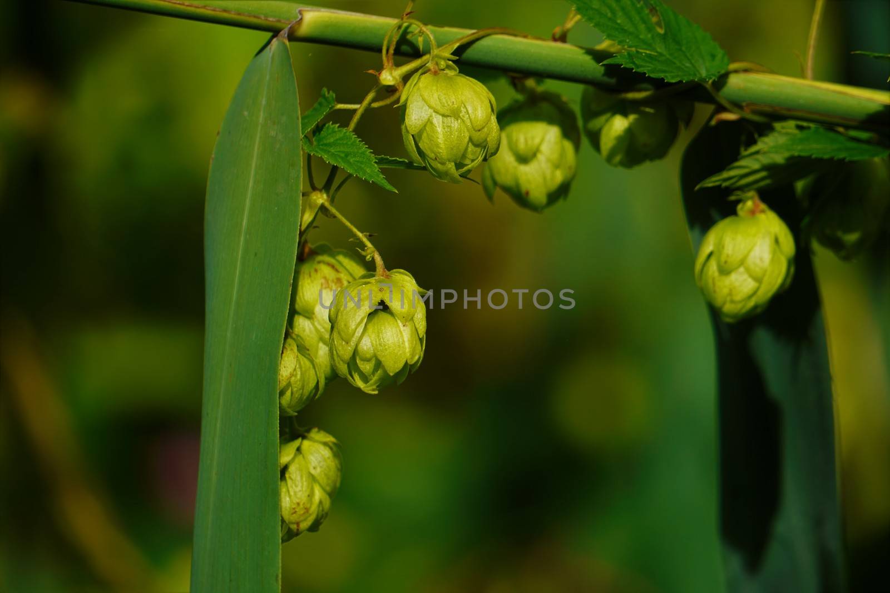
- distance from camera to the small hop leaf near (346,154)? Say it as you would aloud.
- Twelve inches.
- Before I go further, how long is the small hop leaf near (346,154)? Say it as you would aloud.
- One inch.
